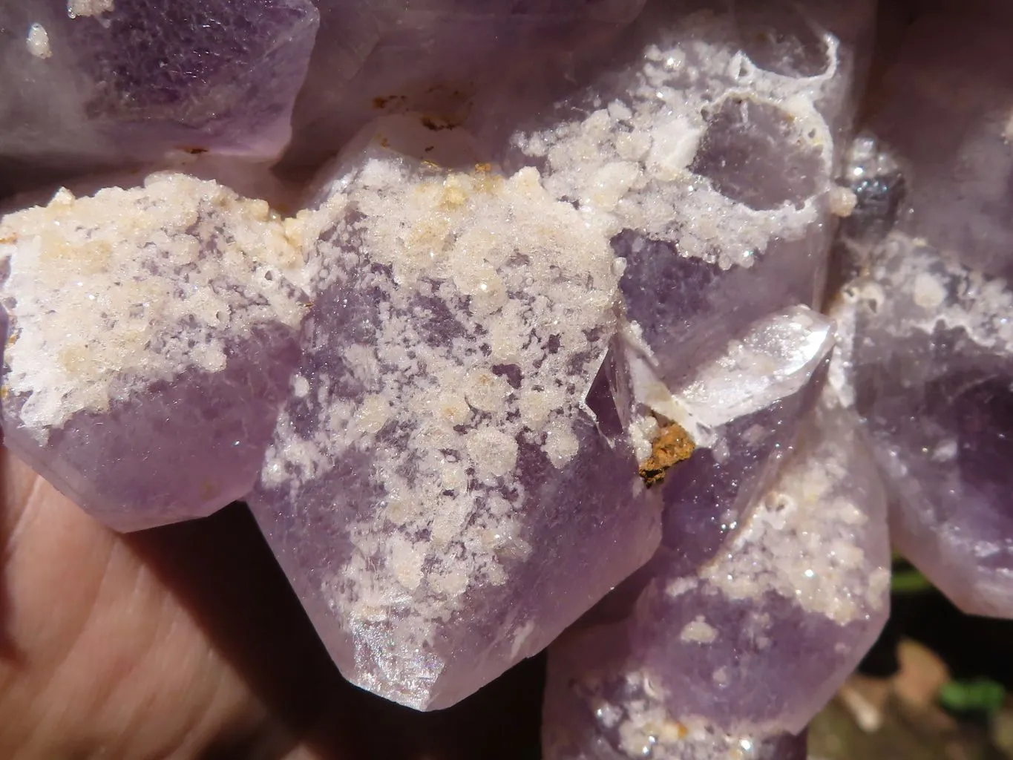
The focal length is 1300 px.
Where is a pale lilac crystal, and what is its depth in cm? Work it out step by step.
Pixel: (448, 430)
Edges: (440, 706), (452, 175)
Apparent size = √((452 − 440)² + (706 − 175)²) = 531 px
Actual size ≈ 4.1 cm
Depth = focal length × actual size / apparent size = 1300 × 4.1 / 531 = 10.0 cm
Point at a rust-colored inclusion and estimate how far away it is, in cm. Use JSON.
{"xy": [666, 453], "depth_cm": 10.6}
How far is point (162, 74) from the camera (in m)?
0.098
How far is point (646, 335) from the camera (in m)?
0.107
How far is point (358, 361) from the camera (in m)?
0.100
